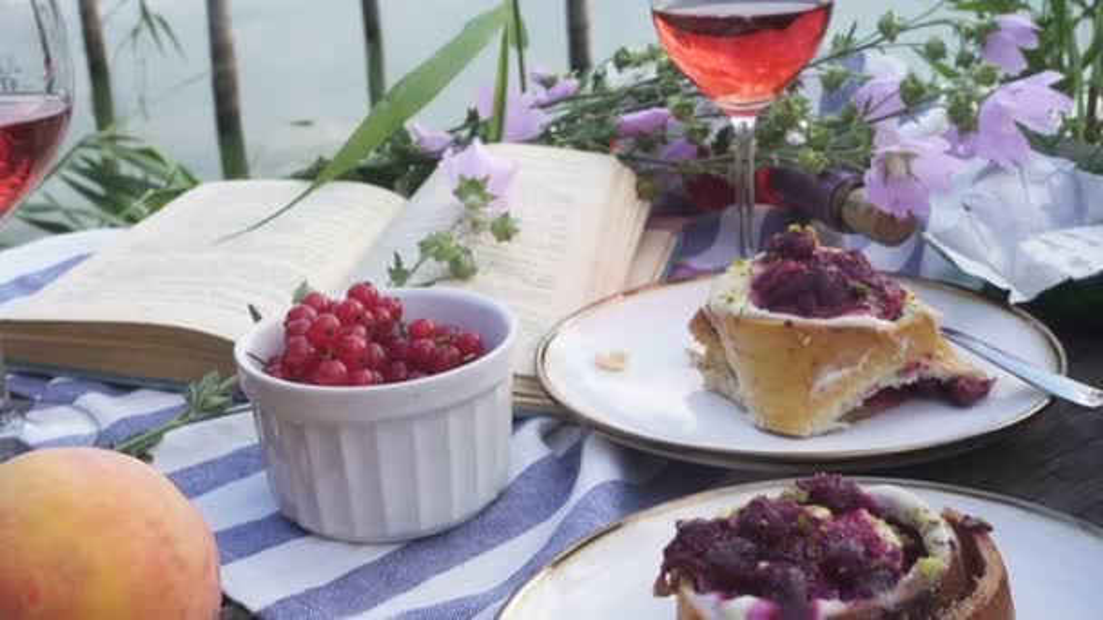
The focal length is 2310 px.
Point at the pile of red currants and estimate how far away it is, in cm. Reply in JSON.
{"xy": [365, 341], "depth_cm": 79.3}
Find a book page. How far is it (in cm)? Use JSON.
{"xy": [543, 240], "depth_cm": 99.2}
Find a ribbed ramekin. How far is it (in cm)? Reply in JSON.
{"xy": [387, 434], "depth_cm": 78.5}
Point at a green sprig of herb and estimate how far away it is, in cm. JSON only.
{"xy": [193, 412], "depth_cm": 83.3}
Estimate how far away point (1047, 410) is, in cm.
80.4
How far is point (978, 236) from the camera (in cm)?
94.2
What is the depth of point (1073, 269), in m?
0.89
